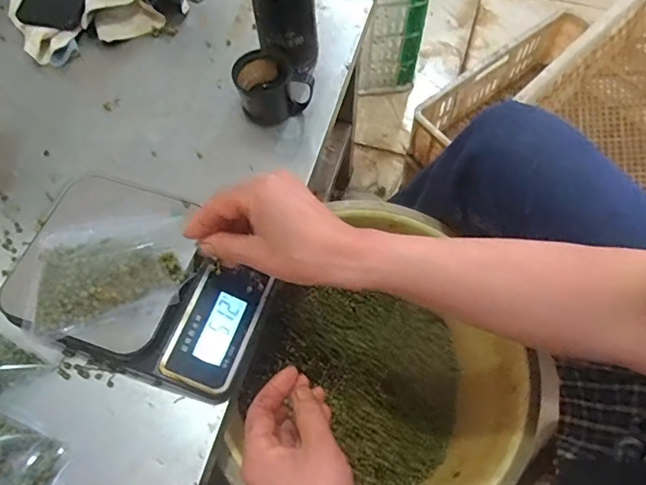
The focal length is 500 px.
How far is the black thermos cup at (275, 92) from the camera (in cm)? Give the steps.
Endpoints: (232, 79), (314, 79)
Physical span ~ 9.2 cm
Span in pixels = 314 - 232 = 82 px
Distance = focal length * physical span / span in pixels = 500 * 9.2 / 82 = 56.1 cm
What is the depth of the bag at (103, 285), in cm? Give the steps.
Endpoints: (34, 298), (195, 245)
Physical span ~ 14.1 cm
Span in pixels = sqrt((195 - 34)**2 + (298 - 245)**2) = 169 px
Distance = focal length * physical span / span in pixels = 500 * 14.1 / 169 = 41.7 cm
